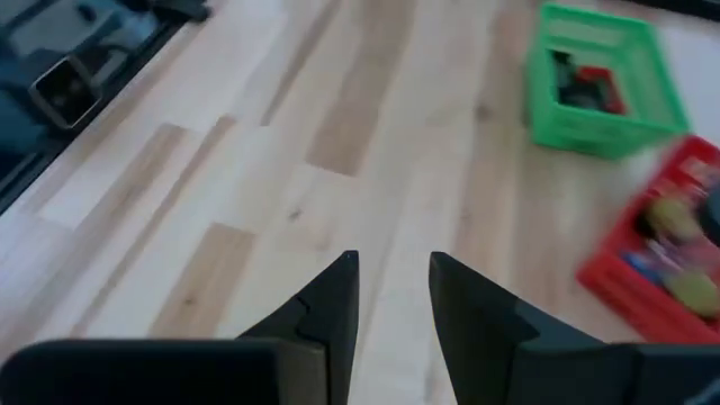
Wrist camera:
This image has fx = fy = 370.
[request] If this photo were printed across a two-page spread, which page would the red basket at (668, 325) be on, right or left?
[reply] right
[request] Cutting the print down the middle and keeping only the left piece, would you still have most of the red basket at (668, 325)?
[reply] no
